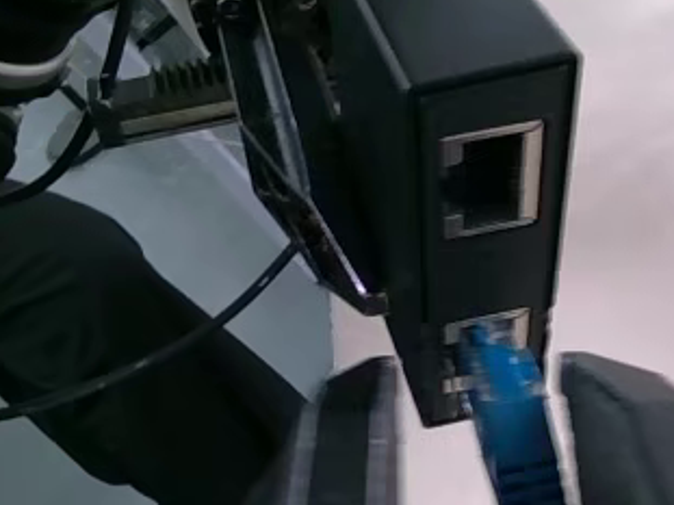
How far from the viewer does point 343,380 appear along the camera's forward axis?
0.300 feet

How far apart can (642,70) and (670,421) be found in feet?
0.800

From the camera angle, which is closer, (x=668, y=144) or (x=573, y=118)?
(x=573, y=118)

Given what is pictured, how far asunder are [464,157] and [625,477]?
0.125ft

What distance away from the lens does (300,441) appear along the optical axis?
3.12 inches

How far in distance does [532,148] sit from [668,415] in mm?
32

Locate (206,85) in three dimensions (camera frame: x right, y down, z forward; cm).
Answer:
(-2.3, -3.0, 16.1)

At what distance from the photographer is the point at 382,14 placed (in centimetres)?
9.6

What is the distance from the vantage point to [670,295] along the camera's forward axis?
23.0 centimetres

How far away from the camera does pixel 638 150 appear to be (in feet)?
0.892

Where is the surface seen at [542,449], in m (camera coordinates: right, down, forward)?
(0.021, 0.020, 0.086)

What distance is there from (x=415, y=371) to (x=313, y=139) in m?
0.034

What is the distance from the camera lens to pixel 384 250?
0.365 feet

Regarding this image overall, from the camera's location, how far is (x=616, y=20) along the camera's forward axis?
31.8 cm

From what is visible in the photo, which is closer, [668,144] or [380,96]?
[380,96]

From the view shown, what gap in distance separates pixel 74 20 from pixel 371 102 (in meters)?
0.188

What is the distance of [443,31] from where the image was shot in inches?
3.64

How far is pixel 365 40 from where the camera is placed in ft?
0.324

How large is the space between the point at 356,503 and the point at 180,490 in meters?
0.849

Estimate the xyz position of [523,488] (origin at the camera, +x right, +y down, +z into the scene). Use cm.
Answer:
(1.9, 2.4, 8.5)
